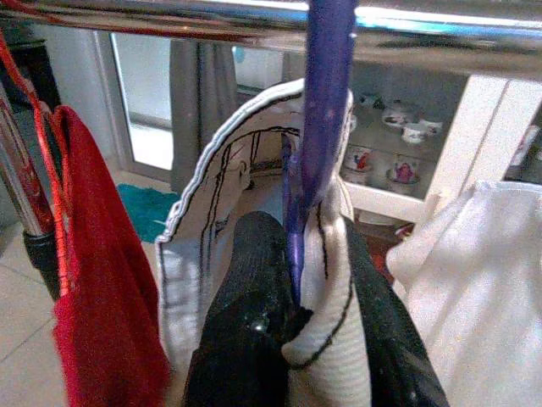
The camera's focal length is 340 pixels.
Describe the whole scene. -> A black gripper reaches toward a piece of white fabric with dark stitching, near a purple hanger-like piece below a shiny metal rail. Red cloth hangs on the left and another white cloth hangs on the right. Behind them are a grey curtain, a bright doorway or window, and a white-framed cabinet with cups and other dishes inside.
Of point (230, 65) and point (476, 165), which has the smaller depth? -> Point (476, 165).
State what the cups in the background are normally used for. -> Drinking hot drinks
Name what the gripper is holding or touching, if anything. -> White fabric with dark stitching
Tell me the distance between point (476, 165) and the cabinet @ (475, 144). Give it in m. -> 0.048 m.
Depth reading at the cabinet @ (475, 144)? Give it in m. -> 0.670 m.
